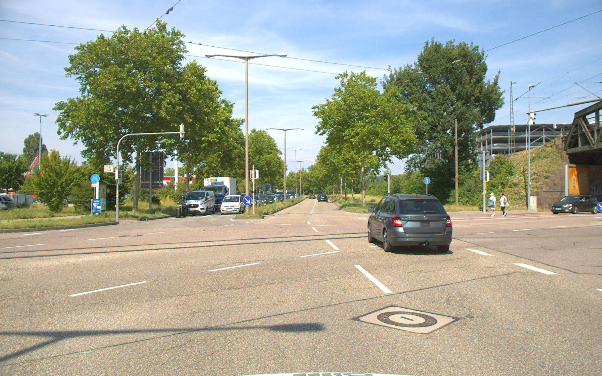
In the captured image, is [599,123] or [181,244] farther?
[599,123]

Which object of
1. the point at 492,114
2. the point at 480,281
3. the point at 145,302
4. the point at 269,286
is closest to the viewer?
the point at 145,302

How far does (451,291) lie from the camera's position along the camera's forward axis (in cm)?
776

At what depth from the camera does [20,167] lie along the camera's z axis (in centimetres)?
7037

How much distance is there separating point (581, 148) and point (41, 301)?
48.3 metres

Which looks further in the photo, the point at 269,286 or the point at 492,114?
the point at 492,114

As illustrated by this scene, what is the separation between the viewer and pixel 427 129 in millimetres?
52080

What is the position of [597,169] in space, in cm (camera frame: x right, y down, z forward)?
(2869, -148, 4984)

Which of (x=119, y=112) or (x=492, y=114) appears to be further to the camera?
(x=492, y=114)

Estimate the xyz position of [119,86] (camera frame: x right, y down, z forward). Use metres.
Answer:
(-12.40, -6.28, 33.70)

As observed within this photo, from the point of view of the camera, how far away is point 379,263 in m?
10.8

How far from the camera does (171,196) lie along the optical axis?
72.6m

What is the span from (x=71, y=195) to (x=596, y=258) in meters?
40.4

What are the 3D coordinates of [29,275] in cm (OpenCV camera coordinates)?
(-511, 160, 936)

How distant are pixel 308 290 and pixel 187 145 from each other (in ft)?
150

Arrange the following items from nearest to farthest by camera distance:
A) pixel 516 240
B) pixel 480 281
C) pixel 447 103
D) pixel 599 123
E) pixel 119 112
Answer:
pixel 480 281
pixel 516 240
pixel 119 112
pixel 599 123
pixel 447 103

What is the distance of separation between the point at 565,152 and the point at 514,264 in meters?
42.8

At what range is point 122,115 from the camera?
36.0 m

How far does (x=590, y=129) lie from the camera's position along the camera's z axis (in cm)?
4412

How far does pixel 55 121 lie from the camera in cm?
3557

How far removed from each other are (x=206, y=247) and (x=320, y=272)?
18.8 feet

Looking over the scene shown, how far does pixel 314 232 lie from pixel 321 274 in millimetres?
10113

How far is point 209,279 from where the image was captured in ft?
29.2
